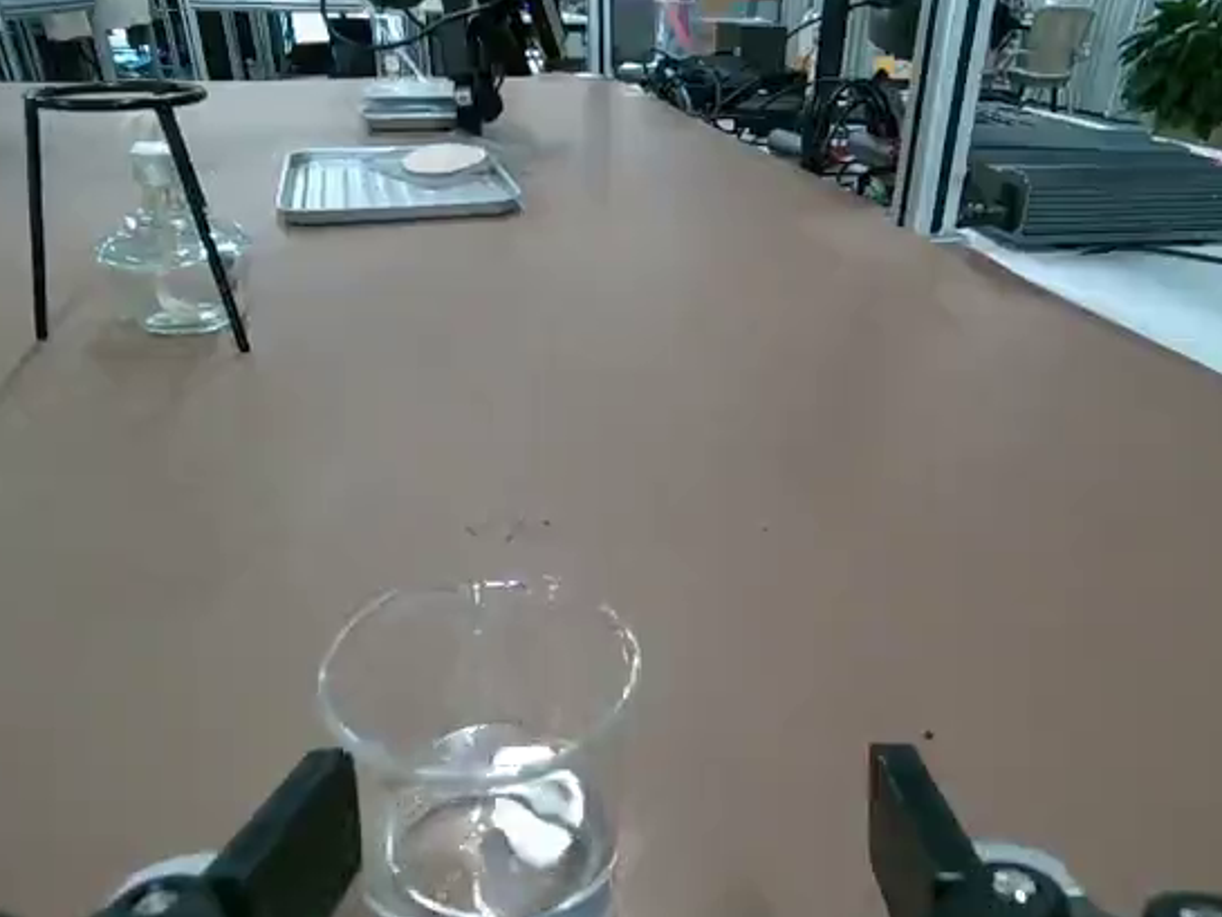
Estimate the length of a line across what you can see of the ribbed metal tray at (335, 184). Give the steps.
Real span: about 20.4 cm
Edge pixels: (278, 187), (511, 180)
Apparent span = sqrt((511 - 278)^2 + (187 - 180)^2) = 233 px
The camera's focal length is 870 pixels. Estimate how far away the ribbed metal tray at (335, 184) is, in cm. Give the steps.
Depth = focal length * real span / apparent span = 870 * 20.4 / 233 = 76.2 cm
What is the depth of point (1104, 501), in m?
0.358
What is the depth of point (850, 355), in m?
0.485
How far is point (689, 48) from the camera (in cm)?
159.3
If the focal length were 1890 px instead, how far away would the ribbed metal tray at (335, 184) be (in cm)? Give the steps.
Depth = focal length * real span / apparent span = 1890 * 20.4 / 233 = 165.5 cm
